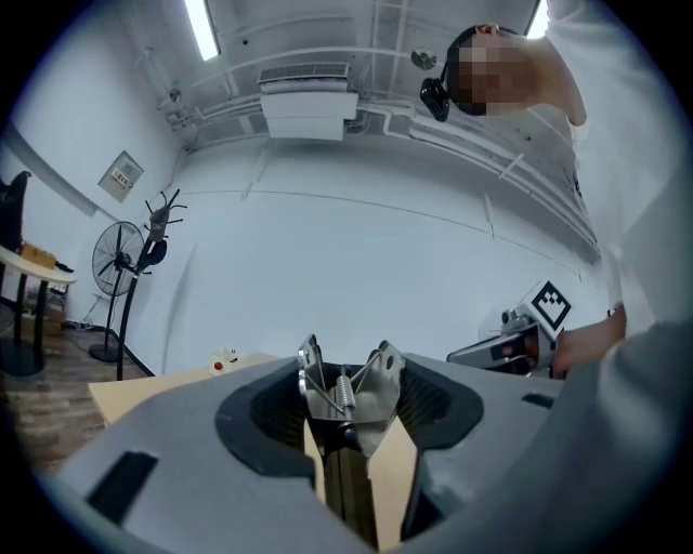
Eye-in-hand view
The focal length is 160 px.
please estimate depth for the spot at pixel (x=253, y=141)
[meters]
around 1.805 m
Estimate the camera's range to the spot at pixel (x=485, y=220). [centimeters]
around 147.1 cm
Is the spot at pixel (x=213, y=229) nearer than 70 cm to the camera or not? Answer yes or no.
no
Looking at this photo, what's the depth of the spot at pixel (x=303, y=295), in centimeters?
around 115.8 cm
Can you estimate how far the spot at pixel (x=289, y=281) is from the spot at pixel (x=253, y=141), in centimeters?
around 232.1 cm
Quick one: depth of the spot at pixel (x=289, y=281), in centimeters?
around 118.9 cm
